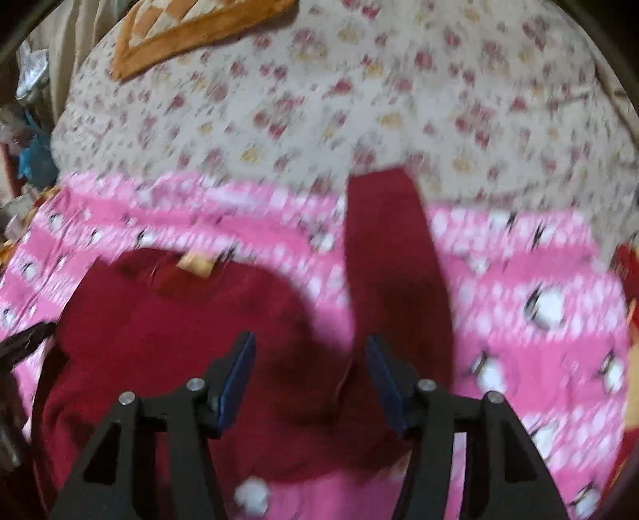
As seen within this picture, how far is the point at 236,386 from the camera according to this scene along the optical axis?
8.3 centimetres

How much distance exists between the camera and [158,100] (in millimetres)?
280

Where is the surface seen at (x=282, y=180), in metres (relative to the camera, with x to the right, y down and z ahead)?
(-0.030, -0.108, 0.272)

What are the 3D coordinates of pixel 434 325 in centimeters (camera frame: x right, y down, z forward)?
(10.6, 4.4, 18.4)

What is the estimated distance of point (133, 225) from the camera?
35.8cm

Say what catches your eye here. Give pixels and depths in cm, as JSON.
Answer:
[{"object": "garment", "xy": [167, 320], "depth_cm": 22.4}]

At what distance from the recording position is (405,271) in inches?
8.86

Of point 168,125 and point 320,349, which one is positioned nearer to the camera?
point 320,349

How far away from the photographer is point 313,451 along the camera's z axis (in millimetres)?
144

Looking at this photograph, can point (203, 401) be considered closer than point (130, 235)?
Yes

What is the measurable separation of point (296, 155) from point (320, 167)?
3.4 centimetres

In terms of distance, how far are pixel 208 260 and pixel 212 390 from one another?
0.221 meters

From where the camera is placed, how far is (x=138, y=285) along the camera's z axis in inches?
9.93

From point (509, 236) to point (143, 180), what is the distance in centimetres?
52.4

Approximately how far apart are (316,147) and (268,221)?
0.106 metres

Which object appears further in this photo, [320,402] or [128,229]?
[128,229]

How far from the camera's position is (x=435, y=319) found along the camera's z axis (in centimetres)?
18.8

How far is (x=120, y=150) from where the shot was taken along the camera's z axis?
1.141 ft
